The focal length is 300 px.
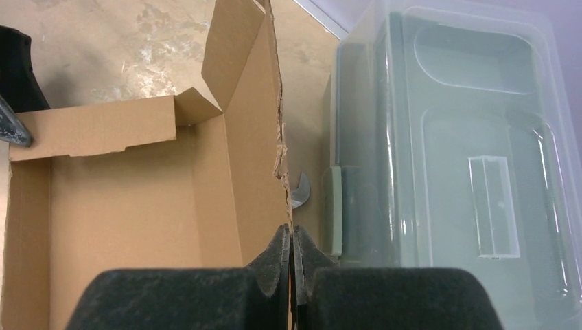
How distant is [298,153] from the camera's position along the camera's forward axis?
1.461 feet

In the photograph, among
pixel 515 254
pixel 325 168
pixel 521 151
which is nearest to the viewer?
pixel 515 254

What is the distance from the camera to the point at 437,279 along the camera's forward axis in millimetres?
33

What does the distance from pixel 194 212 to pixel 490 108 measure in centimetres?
35.0

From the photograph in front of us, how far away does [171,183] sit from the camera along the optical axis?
1.304 ft

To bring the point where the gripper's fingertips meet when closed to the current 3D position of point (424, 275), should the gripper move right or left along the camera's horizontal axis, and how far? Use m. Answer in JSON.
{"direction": "right", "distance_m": 0.017}

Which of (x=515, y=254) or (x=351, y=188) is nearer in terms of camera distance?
(x=515, y=254)

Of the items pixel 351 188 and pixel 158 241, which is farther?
pixel 158 241

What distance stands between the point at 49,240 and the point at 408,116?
424mm

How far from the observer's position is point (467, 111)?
9.99 inches

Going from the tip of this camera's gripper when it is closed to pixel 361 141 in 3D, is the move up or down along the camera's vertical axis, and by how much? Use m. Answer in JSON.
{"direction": "up", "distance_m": 0.052}

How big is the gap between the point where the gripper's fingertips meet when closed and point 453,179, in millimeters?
157

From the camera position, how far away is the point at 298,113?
460mm

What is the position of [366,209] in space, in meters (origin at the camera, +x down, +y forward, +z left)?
(0.035, 0.262, -0.061)

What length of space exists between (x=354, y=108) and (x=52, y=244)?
389 mm

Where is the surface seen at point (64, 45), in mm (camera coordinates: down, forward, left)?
(-178, 423, 333)

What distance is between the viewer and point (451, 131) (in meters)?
0.247

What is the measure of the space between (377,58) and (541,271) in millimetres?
220

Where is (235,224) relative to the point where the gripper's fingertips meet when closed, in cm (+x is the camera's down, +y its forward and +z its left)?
(4.6, 24.1, 7.8)

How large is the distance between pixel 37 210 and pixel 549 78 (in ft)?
1.855

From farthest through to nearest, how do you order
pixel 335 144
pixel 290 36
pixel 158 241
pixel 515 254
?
1. pixel 290 36
2. pixel 158 241
3. pixel 335 144
4. pixel 515 254

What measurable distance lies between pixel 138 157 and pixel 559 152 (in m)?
0.465

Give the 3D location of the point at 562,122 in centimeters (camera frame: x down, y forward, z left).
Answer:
(-4.3, 26.7, -24.2)

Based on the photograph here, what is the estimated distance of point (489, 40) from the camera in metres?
0.282

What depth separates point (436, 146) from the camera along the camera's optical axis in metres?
0.242

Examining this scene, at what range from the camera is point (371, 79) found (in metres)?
0.276

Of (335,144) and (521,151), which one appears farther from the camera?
(335,144)
